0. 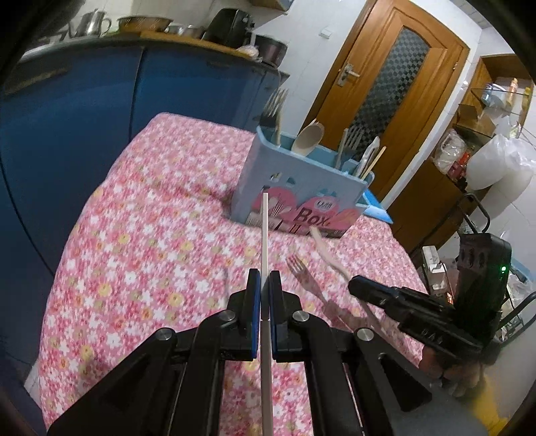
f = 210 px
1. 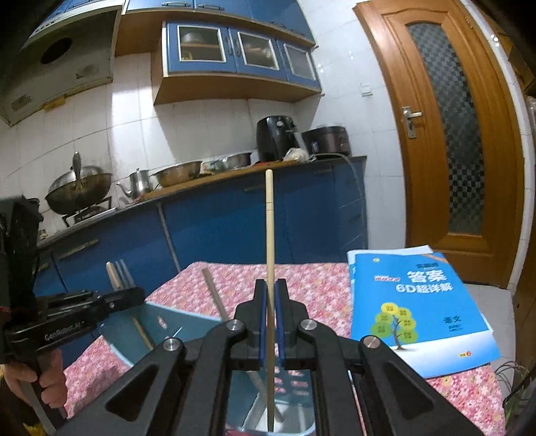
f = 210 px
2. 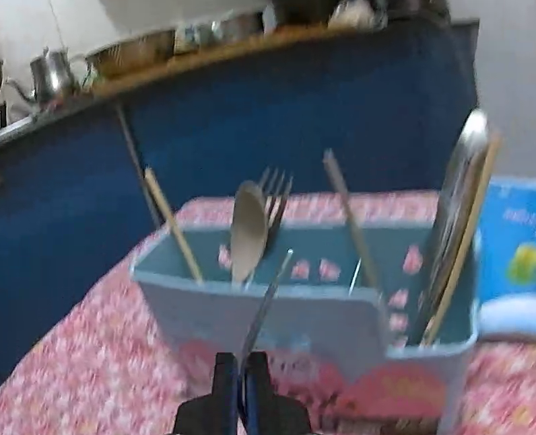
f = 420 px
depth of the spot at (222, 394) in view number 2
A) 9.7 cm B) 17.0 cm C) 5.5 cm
A) 9.7 cm
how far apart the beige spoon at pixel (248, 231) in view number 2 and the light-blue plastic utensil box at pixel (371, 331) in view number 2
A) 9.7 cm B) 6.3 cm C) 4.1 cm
A) 9.7 cm
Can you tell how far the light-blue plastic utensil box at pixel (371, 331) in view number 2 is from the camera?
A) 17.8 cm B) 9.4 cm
A) 17.8 cm
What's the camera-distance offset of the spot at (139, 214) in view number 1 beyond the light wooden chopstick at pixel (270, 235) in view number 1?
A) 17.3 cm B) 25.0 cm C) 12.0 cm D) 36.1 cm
D) 36.1 cm
